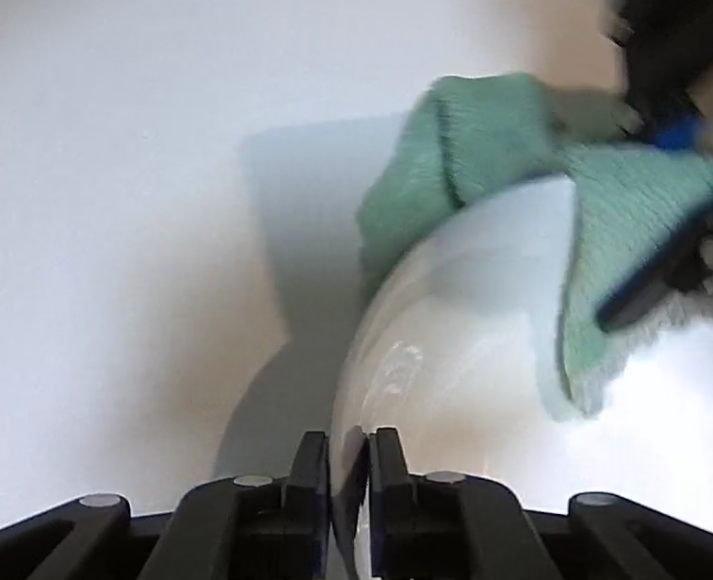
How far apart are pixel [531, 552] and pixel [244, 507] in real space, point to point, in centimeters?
4.5 cm.
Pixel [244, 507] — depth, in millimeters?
106 mm.
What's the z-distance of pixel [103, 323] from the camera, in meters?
0.287 m.
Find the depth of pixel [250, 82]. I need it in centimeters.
36.5 cm.
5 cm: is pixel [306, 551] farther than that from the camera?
Yes.
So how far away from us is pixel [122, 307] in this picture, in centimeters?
29.1 cm.
